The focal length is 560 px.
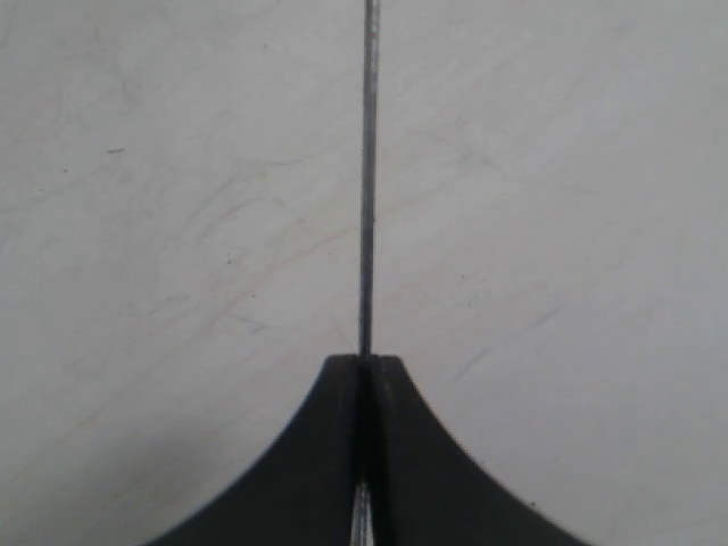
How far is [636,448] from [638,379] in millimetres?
21

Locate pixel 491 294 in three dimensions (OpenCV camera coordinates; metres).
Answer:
(0.036, 0.013, 0.156)

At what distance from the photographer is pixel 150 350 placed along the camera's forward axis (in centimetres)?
17.3

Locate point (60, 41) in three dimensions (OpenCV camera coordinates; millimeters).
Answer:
(-83, -57, 157)

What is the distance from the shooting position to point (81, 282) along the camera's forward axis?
0.171 m

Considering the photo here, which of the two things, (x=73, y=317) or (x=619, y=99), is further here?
(x=73, y=317)

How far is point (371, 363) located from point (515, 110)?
0.255 feet

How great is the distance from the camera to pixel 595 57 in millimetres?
141

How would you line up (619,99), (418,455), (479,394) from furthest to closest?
(479,394), (619,99), (418,455)

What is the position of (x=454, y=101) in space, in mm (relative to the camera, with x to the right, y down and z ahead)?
(24, -38, 147)

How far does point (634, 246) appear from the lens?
0.149 meters

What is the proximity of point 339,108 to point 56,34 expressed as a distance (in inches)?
3.21

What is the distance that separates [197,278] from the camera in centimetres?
16.6

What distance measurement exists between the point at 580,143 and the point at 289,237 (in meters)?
0.082

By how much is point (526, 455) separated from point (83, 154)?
0.155m

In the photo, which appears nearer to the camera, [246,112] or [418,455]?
[418,455]

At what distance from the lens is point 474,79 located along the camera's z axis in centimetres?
14.5

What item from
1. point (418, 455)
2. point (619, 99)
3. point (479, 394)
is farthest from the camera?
point (479, 394)

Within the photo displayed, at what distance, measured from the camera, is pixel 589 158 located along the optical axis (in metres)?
0.146

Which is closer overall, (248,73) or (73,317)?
(248,73)

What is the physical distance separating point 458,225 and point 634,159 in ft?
0.154

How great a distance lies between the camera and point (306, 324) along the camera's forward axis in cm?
16.5

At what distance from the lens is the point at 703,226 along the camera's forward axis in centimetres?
14.6
